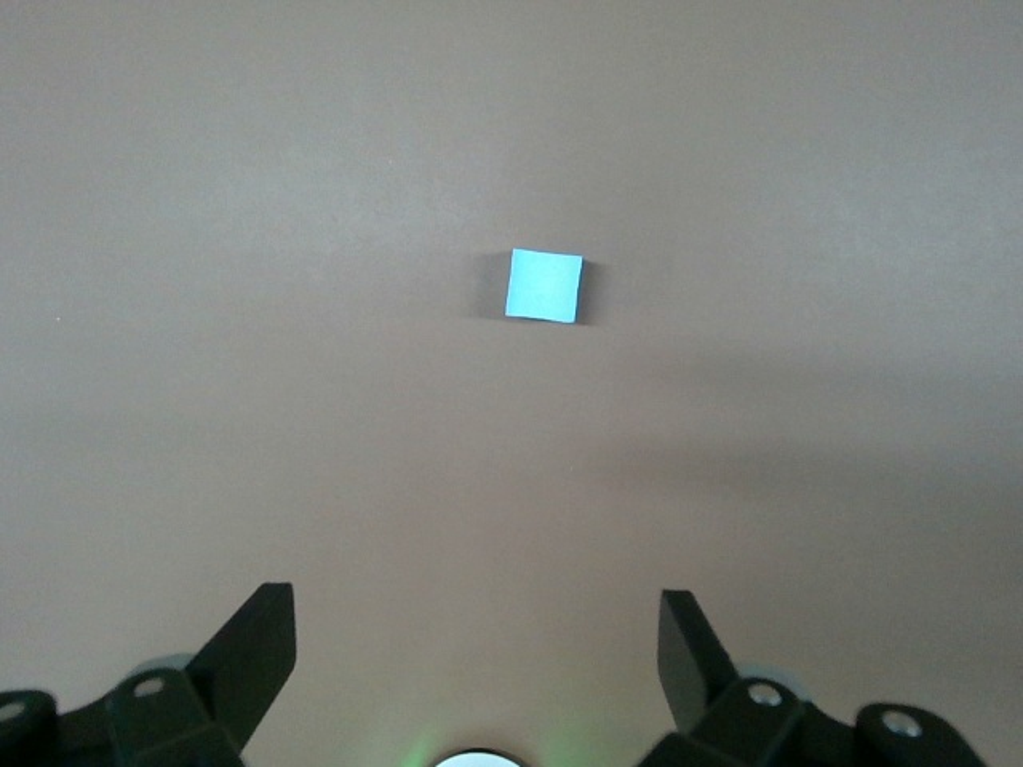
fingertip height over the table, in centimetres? about 45.2 cm
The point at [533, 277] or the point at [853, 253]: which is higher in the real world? the point at [533, 277]
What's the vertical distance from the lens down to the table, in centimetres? about 60.3 cm
